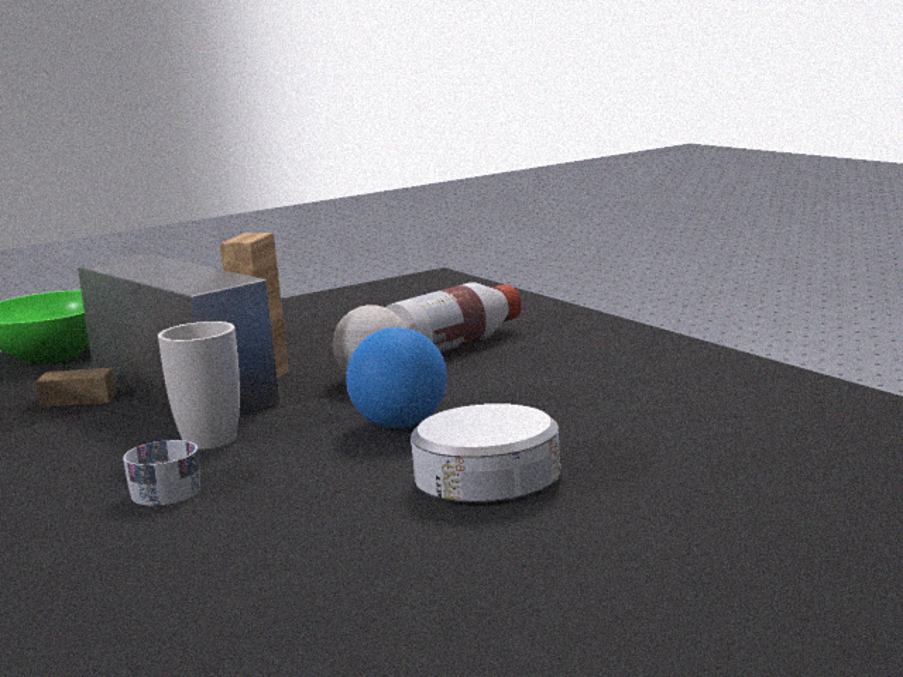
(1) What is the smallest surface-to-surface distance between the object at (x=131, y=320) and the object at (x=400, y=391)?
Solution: 8.0 cm
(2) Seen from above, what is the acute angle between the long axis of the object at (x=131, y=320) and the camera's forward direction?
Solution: 38°
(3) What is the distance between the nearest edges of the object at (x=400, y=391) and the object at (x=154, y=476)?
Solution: 11.3 cm
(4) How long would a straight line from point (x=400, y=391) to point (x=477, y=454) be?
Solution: 13.3 cm
